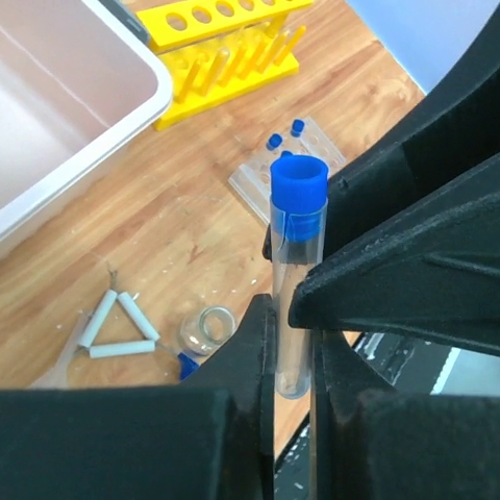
**Question:** How far ahead of the fingertips is the yellow peg rack at (223, 42), measured along the gripper's pointing direction, in millimeters?
**Answer:** 409

**Question:** Which way is the yellow peg rack at (223, 42), left or right of the gripper jaws?
**Answer:** left

